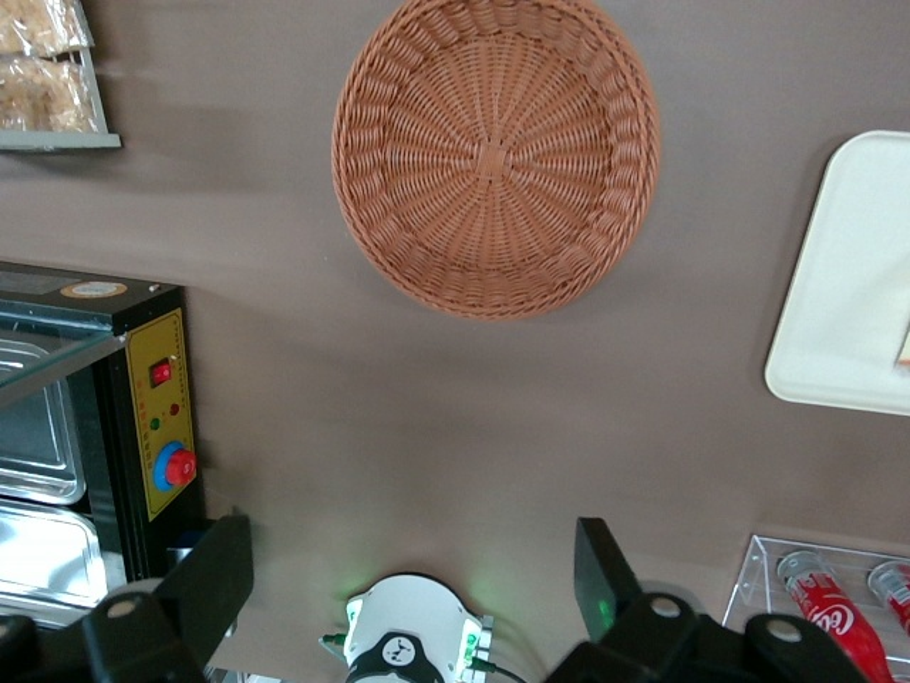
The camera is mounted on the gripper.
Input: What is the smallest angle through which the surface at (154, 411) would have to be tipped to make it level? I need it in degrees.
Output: roughly 89 deg
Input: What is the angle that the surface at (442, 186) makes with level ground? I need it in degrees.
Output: roughly 3 deg
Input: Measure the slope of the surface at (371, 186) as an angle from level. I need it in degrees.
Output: roughly 50 deg
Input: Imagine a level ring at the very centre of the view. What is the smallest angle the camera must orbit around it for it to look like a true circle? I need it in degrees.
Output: roughly 22 deg
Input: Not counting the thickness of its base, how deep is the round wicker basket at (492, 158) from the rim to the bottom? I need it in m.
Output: roughly 0.05 m
